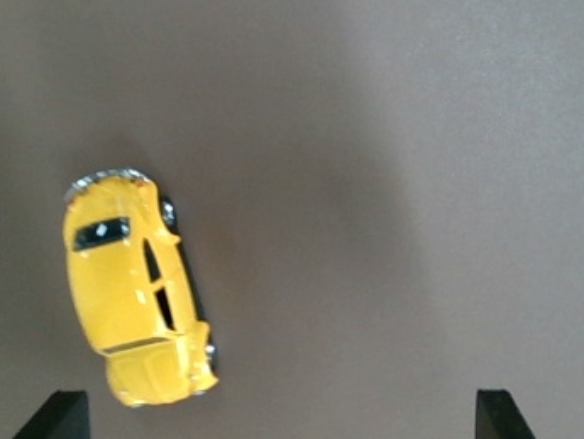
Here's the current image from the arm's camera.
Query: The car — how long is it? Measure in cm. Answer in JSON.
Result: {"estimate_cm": 10.8}
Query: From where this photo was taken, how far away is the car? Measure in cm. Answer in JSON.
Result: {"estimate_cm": 27.4}
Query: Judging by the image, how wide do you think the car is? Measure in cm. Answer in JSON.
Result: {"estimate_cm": 5.0}
